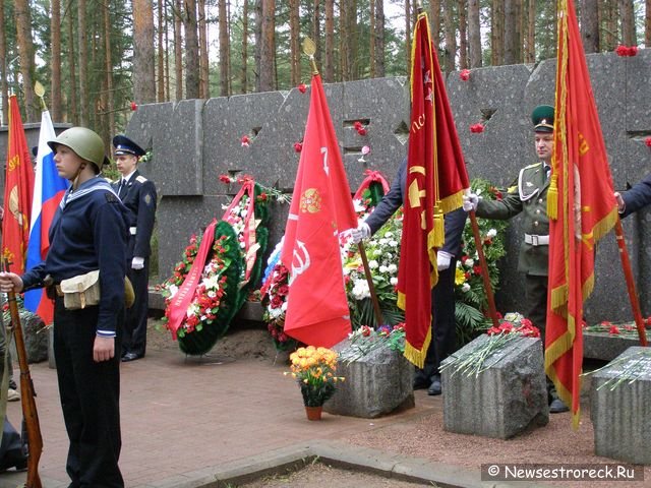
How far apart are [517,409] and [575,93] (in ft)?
6.61

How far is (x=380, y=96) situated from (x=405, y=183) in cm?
247

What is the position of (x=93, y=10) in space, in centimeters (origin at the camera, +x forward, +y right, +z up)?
(2591, -673, 676)

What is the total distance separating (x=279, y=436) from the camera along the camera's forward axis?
5.95 meters

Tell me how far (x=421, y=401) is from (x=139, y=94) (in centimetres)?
903

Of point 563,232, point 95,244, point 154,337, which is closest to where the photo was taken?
point 95,244

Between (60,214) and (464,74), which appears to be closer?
(60,214)

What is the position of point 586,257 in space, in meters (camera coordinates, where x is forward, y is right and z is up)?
(5.44, 1.59, -0.08)

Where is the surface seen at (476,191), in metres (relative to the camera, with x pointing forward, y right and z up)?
(7.98, 1.35, 0.47)

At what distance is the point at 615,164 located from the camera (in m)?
7.45

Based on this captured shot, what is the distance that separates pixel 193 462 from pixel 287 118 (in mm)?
5442

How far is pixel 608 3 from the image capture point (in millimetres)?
24062

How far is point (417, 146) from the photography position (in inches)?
244

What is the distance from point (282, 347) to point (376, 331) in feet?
6.38

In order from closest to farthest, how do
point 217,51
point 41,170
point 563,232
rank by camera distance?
point 563,232 → point 41,170 → point 217,51

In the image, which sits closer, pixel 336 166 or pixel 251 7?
pixel 336 166

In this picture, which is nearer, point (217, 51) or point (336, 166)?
point (336, 166)

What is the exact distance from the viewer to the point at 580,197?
18.0ft

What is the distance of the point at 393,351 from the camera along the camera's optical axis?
6.52 meters

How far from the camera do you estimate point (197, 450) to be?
564 centimetres

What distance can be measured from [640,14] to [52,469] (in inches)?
1140

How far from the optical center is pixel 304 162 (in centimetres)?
724

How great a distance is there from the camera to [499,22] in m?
22.5
